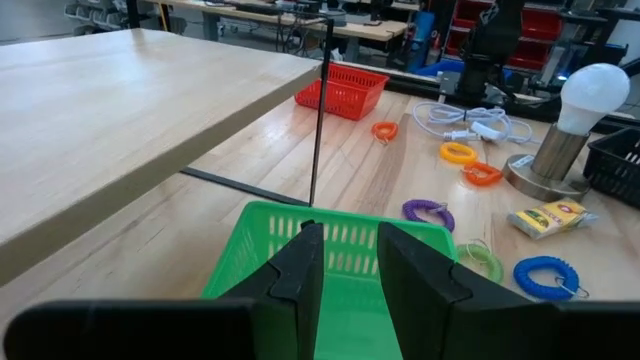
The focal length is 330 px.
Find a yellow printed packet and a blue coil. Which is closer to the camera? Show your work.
Yellow printed packet: pixel (563, 215), depth: about 33.9 cm
Blue coil: pixel (541, 263), depth: about 29.5 cm
Compare the depths: 29.5 < 33.9
Closer to the camera: blue coil
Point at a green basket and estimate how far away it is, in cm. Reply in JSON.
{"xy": [356, 334], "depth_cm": 23.0}
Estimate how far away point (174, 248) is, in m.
0.284
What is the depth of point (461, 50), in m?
0.641
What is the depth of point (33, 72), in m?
0.191
